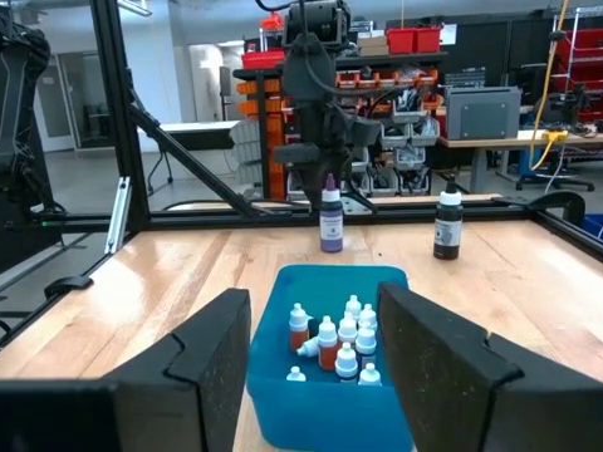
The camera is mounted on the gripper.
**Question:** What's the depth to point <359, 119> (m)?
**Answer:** Approx. 0.549 metres

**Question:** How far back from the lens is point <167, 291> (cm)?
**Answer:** Approx. 55.3 centimetres

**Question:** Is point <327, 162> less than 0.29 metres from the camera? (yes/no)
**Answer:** No

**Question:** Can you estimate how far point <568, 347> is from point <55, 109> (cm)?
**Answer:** Approx. 507.0 centimetres

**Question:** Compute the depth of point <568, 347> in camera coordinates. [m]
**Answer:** Approx. 0.407 metres

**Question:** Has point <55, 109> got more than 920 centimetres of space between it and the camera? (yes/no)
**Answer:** No

